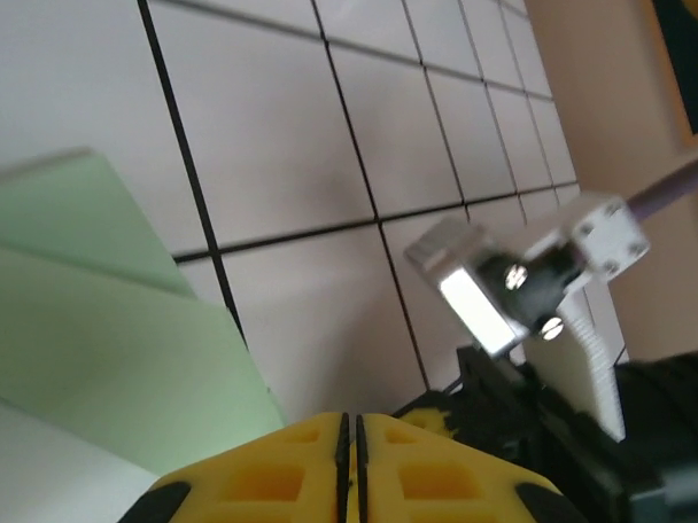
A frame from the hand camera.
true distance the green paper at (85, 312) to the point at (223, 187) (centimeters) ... 6.8
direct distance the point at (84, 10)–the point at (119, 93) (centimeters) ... 2.8
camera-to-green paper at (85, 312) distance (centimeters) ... 13.0
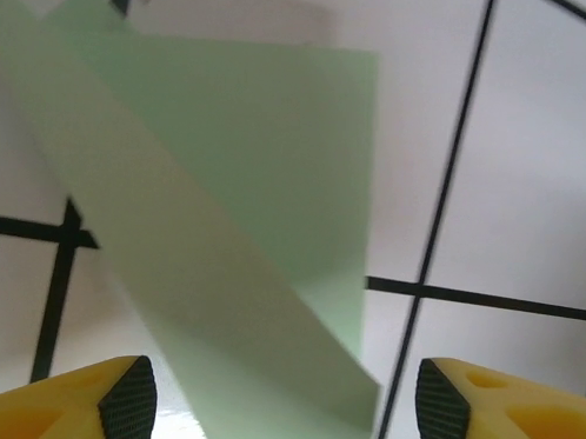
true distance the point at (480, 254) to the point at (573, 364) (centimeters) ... 7.2
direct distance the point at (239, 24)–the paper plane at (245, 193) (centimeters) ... 4.0
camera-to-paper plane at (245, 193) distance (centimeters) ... 11.2
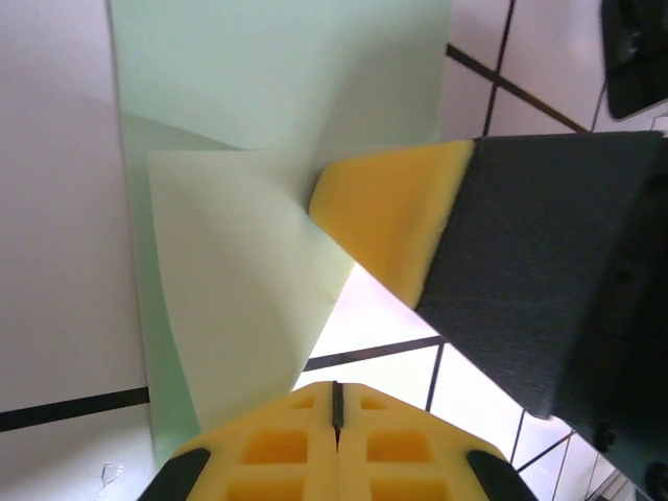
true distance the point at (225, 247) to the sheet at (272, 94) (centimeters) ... 3.7
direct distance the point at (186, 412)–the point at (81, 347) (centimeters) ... 3.0
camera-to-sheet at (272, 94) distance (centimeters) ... 9.5
